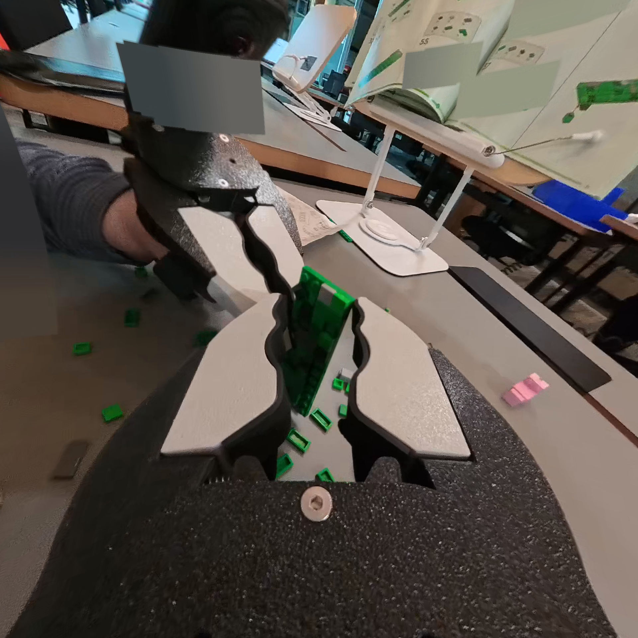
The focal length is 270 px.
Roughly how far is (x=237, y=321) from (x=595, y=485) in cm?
31.9

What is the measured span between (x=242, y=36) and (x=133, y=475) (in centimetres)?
16.8

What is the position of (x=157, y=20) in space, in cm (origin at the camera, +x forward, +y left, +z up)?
(11.4, 6.9, 12.7)

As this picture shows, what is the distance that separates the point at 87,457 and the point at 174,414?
11.0 cm

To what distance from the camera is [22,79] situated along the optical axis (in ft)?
1.040

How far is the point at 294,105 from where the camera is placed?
3.398 feet

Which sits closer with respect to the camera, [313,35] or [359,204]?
[359,204]

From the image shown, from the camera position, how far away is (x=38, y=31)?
547mm

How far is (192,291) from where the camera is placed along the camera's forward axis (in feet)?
0.503

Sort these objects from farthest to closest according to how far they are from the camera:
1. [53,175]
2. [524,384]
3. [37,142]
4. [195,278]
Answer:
[37,142] → [524,384] → [53,175] → [195,278]

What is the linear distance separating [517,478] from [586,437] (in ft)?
1.029

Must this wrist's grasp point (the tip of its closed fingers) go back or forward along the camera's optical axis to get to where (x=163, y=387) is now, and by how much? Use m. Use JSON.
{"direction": "back", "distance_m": 0.066}

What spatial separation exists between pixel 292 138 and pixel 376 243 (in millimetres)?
351

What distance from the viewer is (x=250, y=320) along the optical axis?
0.347 feet

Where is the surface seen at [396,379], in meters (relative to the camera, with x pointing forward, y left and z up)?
(0.080, -0.023, -0.018)

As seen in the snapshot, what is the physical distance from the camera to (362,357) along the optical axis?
0.305 feet

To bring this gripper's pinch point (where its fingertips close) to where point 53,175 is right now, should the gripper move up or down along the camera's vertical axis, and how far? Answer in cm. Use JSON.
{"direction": "up", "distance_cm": 8.3}

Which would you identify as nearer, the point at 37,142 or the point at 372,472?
the point at 372,472

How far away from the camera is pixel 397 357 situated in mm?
89

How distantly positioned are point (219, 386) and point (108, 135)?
535 millimetres

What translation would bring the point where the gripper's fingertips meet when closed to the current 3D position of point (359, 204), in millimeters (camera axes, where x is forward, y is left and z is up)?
(405, -82, 225)

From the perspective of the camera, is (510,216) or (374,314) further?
(510,216)

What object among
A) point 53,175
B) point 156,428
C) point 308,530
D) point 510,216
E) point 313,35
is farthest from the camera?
point 510,216

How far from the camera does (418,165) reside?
2.572m

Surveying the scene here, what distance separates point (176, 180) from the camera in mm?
138

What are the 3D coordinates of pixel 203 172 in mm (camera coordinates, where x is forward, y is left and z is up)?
(151, 65, 82)

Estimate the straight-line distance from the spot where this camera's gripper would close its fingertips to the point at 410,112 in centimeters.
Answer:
35.3
